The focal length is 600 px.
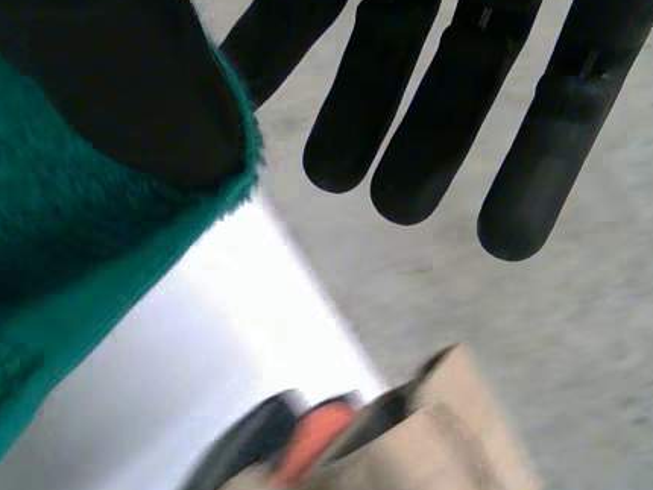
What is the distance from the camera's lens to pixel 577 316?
22.24 inches

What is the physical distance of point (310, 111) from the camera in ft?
2.004

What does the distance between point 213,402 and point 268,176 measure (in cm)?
29.4

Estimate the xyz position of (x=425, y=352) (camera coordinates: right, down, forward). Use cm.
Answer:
(10.4, 11.2, 62.5)

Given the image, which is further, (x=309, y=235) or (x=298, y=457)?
(x=309, y=235)

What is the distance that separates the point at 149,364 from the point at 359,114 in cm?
29.8

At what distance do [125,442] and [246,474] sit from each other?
15.4cm

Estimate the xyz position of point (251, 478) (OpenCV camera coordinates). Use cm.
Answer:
(-2.6, 8.2, 21.1)

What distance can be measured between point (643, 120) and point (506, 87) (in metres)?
0.120

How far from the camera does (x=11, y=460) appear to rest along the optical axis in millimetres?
282

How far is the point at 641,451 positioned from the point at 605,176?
10.59 inches

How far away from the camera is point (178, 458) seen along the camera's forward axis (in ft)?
1.184

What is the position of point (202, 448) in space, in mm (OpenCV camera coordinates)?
(-79, 129, 381)

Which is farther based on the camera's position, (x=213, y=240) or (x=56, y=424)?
(x=213, y=240)

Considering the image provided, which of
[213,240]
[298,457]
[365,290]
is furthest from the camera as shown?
[365,290]

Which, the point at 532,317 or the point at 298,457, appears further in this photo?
the point at 532,317

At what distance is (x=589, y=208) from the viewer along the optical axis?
54.1 cm

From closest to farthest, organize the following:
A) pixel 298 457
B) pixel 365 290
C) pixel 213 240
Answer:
pixel 298 457
pixel 213 240
pixel 365 290

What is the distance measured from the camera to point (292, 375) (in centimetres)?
51.1

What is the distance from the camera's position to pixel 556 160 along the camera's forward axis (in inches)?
4.67

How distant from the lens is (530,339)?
58.5cm

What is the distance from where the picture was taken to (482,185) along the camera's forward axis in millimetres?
569

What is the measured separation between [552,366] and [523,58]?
0.294 metres
